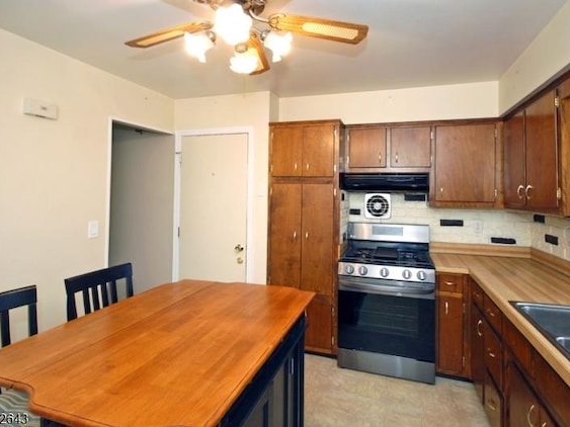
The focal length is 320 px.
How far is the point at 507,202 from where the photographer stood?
2.54 meters

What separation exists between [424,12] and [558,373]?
72.3 inches

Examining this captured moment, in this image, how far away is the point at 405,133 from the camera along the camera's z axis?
9.45ft

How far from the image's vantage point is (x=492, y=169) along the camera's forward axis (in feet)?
8.76

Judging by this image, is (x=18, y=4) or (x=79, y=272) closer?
(x=18, y=4)

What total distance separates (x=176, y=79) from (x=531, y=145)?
2868 millimetres

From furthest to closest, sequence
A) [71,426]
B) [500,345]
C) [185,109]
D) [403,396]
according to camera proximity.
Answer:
1. [185,109]
2. [403,396]
3. [500,345]
4. [71,426]

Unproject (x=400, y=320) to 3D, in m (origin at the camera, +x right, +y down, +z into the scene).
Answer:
(0.94, 0.87, 2.56)

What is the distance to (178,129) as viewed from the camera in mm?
3564

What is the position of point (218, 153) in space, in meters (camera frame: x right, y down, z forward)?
(-0.70, -0.63, 3.40)

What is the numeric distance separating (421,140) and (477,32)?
985 millimetres

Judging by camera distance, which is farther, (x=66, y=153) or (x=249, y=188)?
(x=249, y=188)

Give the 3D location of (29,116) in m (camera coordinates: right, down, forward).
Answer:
(-1.77, -0.67, 2.29)

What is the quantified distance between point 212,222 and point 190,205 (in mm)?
310

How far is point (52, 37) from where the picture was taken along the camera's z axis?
7.35ft

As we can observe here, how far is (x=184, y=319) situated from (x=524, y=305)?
1665 millimetres

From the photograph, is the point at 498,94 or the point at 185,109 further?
the point at 185,109

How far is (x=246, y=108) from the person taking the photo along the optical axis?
3.28 m

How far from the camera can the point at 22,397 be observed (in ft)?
4.67

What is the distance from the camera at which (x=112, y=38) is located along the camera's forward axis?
223cm

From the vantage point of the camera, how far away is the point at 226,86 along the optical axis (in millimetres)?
3092

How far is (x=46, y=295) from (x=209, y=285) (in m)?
1.35

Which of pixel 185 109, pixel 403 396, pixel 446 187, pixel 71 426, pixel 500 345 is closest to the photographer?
pixel 71 426
